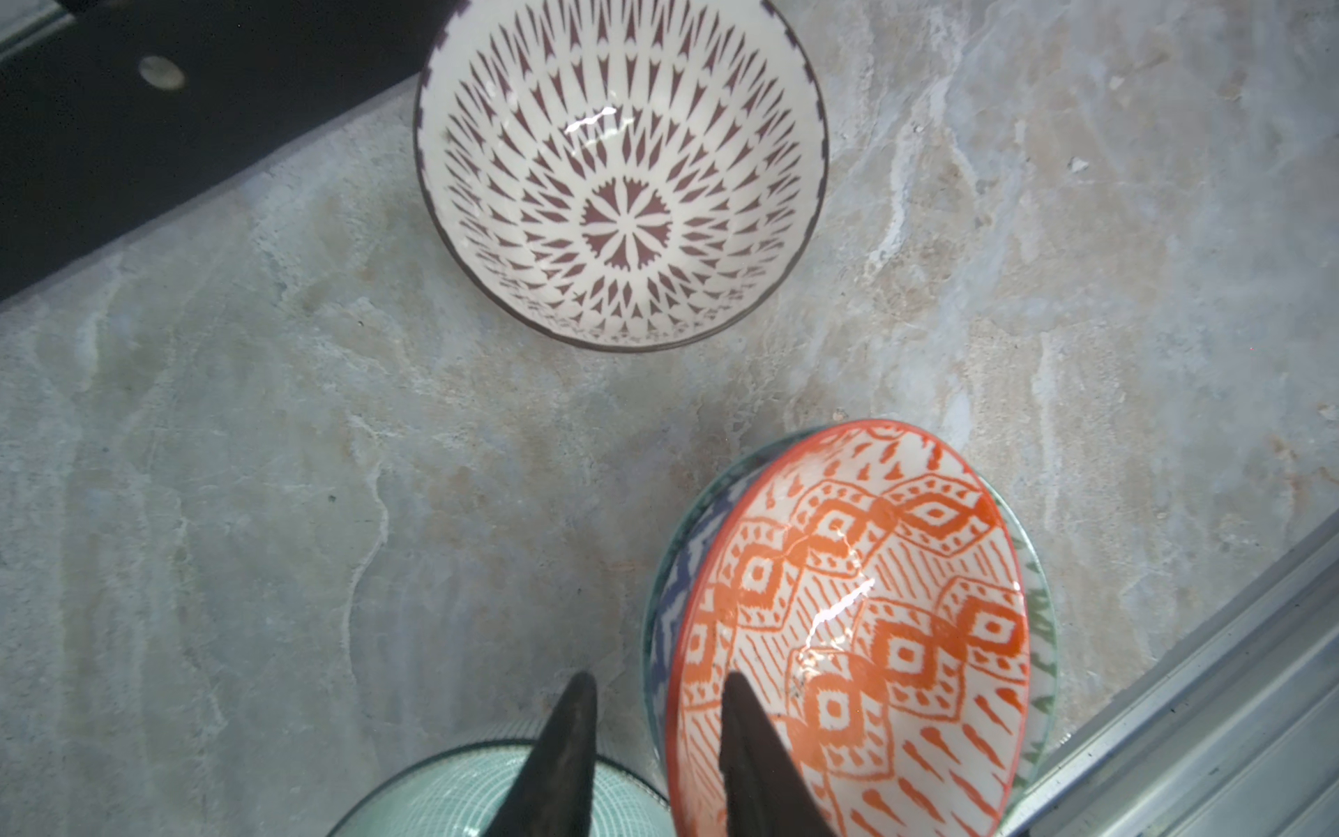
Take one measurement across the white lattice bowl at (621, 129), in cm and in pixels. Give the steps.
Physical size ~ 11.3 cm
Edge pixels: (420, 175), (826, 175)
Size in pixels = 826 - 420 = 406 px
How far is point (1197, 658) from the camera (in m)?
0.20
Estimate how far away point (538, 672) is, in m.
0.17
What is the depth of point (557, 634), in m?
0.18
